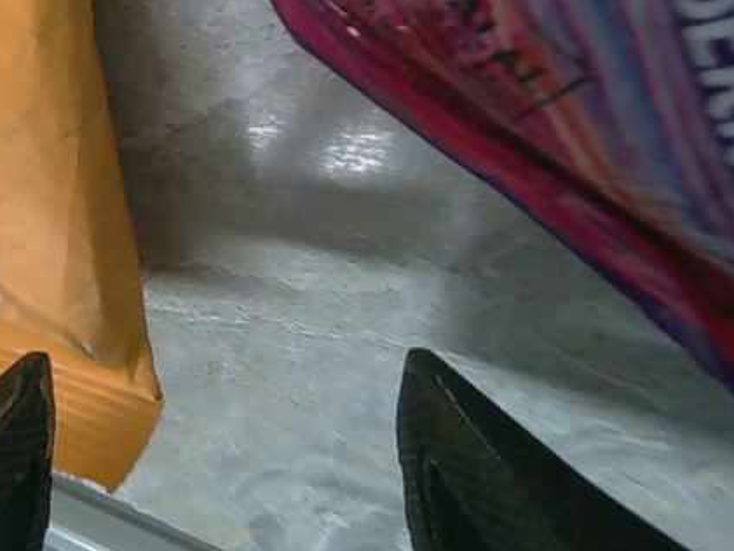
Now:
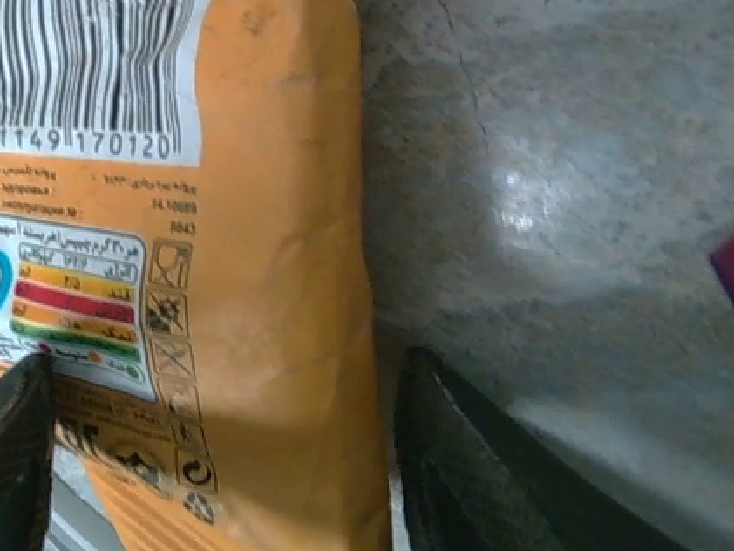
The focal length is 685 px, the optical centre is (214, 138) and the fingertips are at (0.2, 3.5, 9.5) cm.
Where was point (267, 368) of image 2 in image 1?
[21, 152]
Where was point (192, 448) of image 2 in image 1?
out of view
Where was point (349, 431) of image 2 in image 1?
[95, 197]
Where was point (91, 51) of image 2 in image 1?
out of view
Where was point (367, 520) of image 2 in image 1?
[117, 272]
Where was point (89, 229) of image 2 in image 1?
out of view
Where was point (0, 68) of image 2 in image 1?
out of view
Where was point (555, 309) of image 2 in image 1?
[241, 102]
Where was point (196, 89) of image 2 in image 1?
out of view
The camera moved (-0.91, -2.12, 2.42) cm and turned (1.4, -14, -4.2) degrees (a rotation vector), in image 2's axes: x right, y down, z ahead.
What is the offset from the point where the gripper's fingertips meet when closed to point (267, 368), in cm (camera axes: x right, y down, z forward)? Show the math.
In image 1: (21, 152)
Lens distortion: small
With the camera's turn undone = (21, 152) rotated by (-1.4, 14, 4.2) degrees = (192, 160)
Disparity in y = 160 - 368 = -208 px
Pixels from centre = 160 - 138 = 22 px
Depth = (focal length * move down - pixels from centre * move ahead) / disparity = (685 * (-2.12) - 22 * 2.42) / (-208) = (-1452.2 - 53.24) / (-208) = -1505.44 / (-208) = 7.2 cm
Right of the camera = (x - centre x) * depth / focal length = (267 - 214) * 7.2 / 685 = 0.6 cm
Down from the camera = (y - centre y) * depth / focal length = (368 - 138) * 7.2 / 685 = 2.4 cm
Offset = (right, down, depth) - fingertips = (0.6, 2.4, 7.2) - (0.2, 3.5, 9.5) = (0.4, -1.1, -2.3) cm
Is that point where the fingertips would close? no
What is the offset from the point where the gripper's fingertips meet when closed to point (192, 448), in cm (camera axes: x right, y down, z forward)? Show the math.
In image 1: out of view, so can't triangulate
Estimated depth ~ 8.7 cm
Right of the camera = (x - centre x) * depth / focal length = (192 - 214) * 8.7 / 685 = -0.3 cm
Down from the camera = (y - centre y) * depth / focal length = (448 - 138) * 8.7 / 685 = 3.9 cm
Offset = (right, down, depth) - fingertips = (-0.3, 3.9, 8.7) - (0.2, 3.5, 9.5) = (-0.5, 0.4, -0.8) cm
Is that point where the fingertips would close? yes
